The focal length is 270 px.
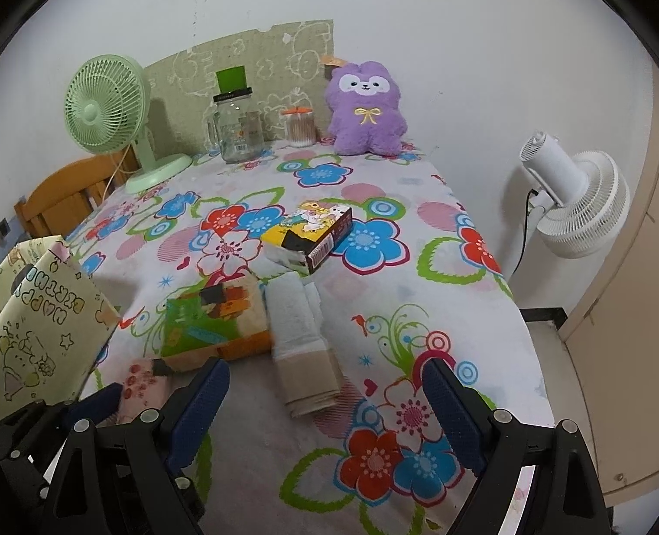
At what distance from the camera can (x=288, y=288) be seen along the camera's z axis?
0.174 m

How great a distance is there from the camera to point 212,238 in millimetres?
265

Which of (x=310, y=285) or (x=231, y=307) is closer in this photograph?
(x=231, y=307)

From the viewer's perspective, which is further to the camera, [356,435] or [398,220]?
[398,220]

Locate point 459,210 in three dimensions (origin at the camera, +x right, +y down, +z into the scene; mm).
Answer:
(154, -71, 287)

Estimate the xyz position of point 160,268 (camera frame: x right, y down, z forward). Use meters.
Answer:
(-0.172, -0.002, 0.235)

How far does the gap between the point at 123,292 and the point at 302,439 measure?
22.8 cm

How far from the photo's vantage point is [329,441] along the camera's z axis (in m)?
0.118

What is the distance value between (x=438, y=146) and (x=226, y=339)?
605 millimetres

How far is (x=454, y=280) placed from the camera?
200 millimetres

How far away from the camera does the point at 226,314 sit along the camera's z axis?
0.506ft

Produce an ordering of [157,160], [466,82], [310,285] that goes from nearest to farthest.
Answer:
1. [310,285]
2. [466,82]
3. [157,160]

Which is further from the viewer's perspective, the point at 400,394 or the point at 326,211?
the point at 326,211

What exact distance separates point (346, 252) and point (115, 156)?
0.721m

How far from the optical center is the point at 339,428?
12.3 cm

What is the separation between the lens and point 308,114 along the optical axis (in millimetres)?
448

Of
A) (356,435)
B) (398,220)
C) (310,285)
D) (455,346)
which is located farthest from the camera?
(398,220)

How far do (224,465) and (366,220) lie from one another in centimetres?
24.4

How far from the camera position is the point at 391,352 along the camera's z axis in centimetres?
15.7

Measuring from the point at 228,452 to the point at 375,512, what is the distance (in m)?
0.085

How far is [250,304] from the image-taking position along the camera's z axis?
0.528 feet

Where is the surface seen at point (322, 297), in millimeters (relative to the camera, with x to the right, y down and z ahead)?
(-5, 22, 194)

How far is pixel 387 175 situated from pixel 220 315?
303 millimetres
